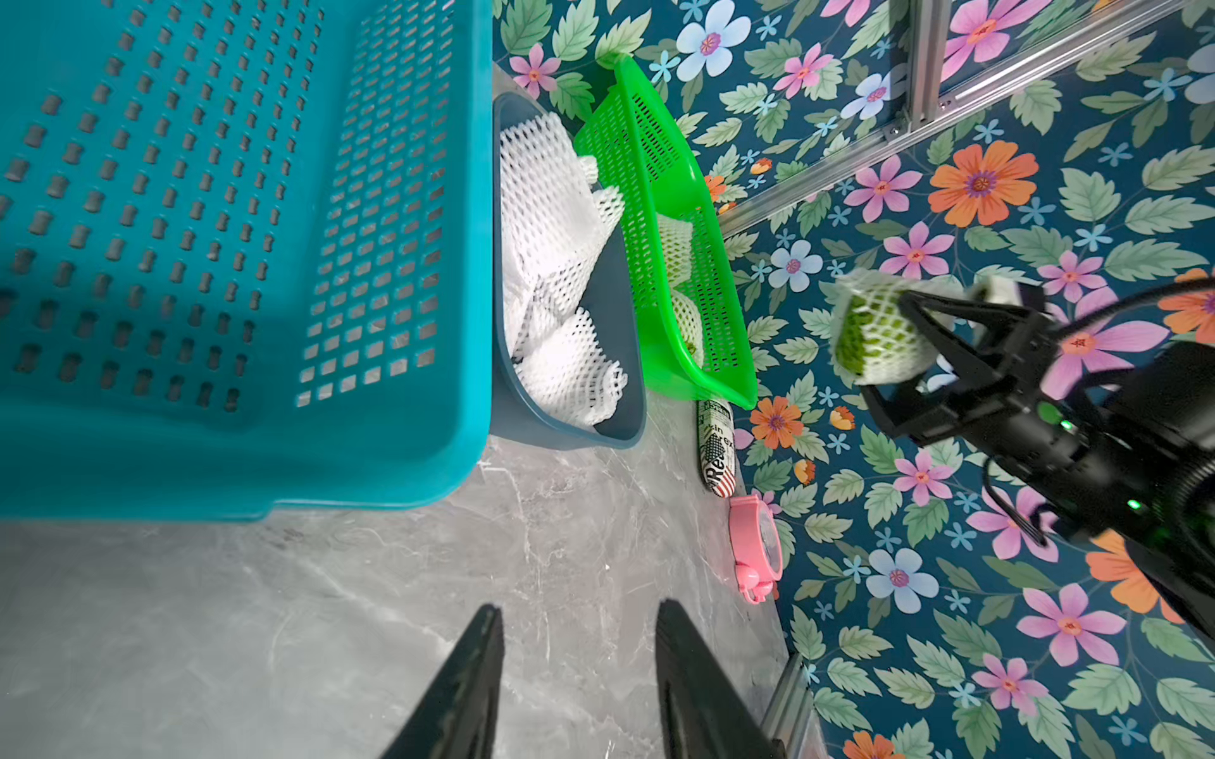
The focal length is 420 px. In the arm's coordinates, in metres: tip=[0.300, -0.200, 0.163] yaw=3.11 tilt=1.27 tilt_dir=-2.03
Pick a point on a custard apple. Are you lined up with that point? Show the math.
Custard apple: pixel (858, 329)
Going straight down, the gripper lands at: (292, 649)
Offset right in the image: about 0.268 m
Offset up in the image: about 0.217 m
Image right, in the arm's axes = (cos(yaw), sin(yaw)) = (cos(3.11), sin(3.11)) = (-1.000, 0.032)
Image up, in the arm's axes = (-sin(yaw), cos(yaw)) = (-0.032, -1.000)
Move = offset right * image right + offset up * image up = 0.268 * (-1.000, 0.032) + 0.217 * (-0.032, -1.000) = (-0.275, -0.208) m
Target = tip + move = (0.300, -0.200) + (-0.275, -0.208) = (0.025, -0.408) m
Distance to move = sqrt((-0.275)^2 + (-0.208)^2) = 0.345 m
Lined up (within 0.02 m)? 0.345 >= 0.02, so no
